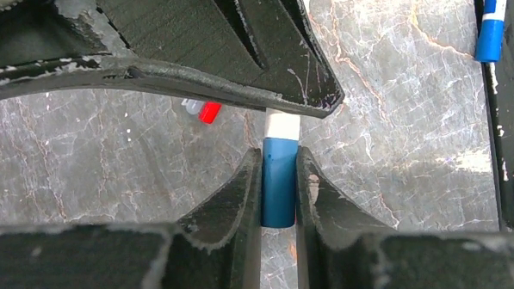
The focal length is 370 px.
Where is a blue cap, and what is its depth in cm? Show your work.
Location: (487, 54)
Edges: (487, 62), (493, 19)
Size in pixels = √((493 − 487)² + (62 − 19)²) = 43 px
True size ≈ 3.2 cm
Depth = focal length × true size ÷ size in pixels = 370 × 3.2 ÷ 43 = 27.5 cm
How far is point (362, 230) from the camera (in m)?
0.07
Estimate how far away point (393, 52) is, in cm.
29.6
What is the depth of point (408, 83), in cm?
29.5
